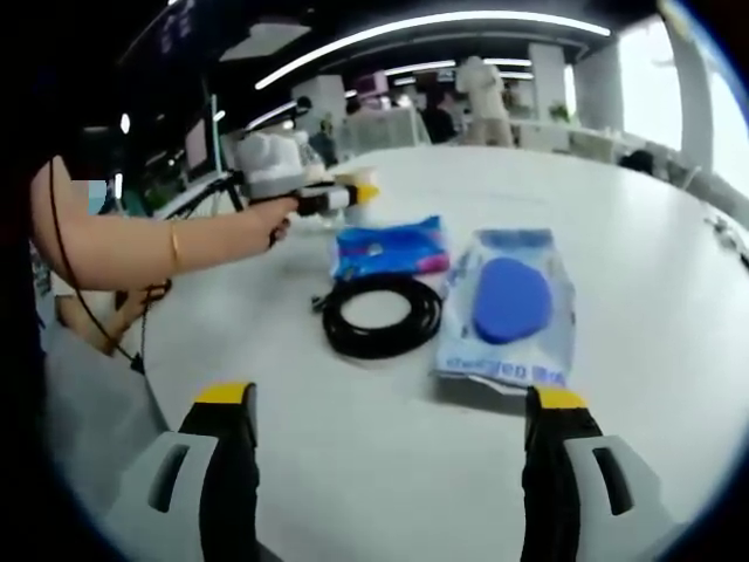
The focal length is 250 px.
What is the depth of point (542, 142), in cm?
212.9
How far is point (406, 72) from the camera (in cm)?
411.4
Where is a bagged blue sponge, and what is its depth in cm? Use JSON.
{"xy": [513, 295], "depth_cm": 20.7}
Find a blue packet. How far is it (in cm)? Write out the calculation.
Position in the image: (404, 248)
Edge pixels: (336, 258), (444, 242)
Size in pixels = √((444 − 336)² + (258 − 242)²) = 109 px
Physical size ≈ 13.0 cm
Distance = focal length × physical size / size in pixels = 250 × 13.0 / 109 = 29.8 cm
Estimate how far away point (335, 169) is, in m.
0.877
